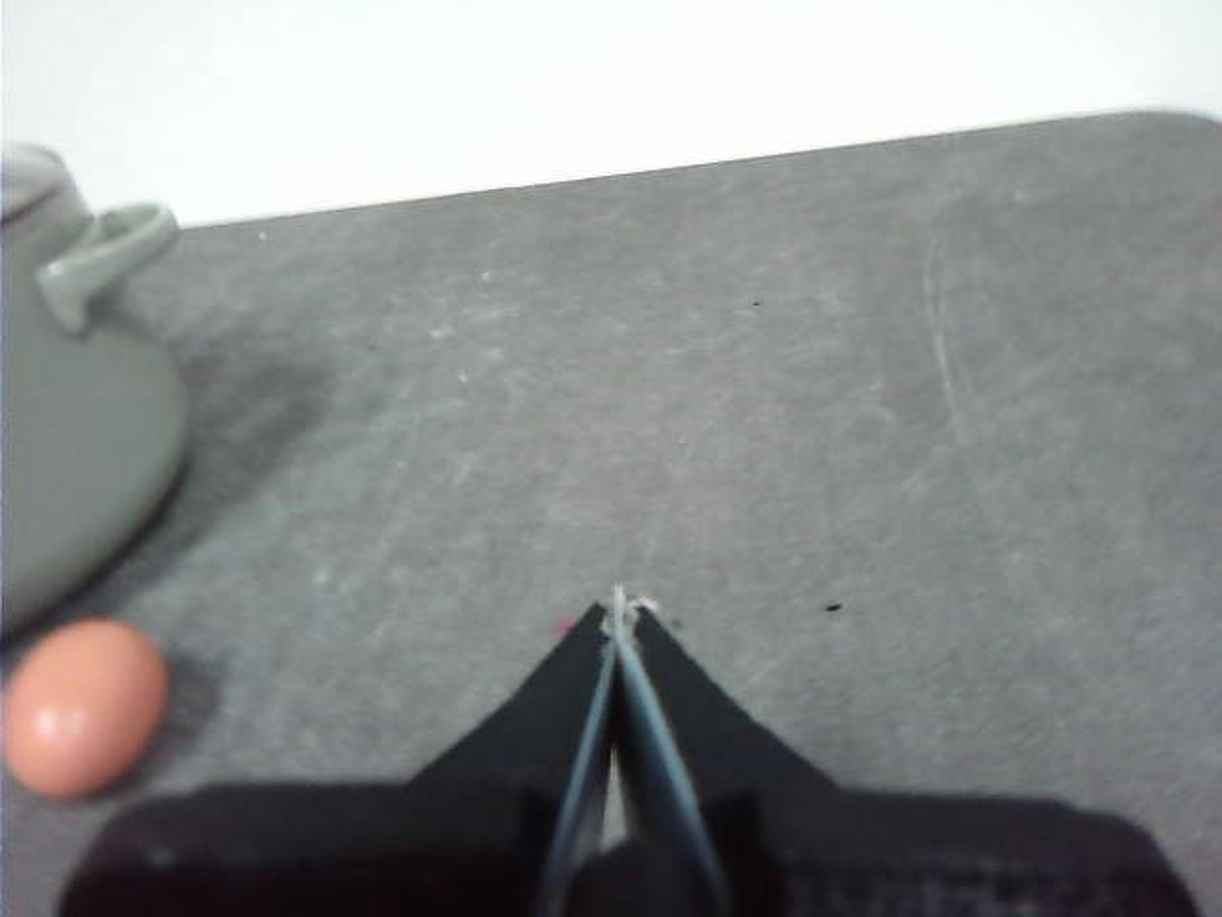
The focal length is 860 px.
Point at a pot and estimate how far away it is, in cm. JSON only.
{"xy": [65, 440], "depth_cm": 30.8}
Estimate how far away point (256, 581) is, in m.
0.335
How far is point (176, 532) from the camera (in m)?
0.369
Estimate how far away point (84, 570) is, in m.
0.324
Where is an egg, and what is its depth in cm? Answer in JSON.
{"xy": [84, 707], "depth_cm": 25.0}
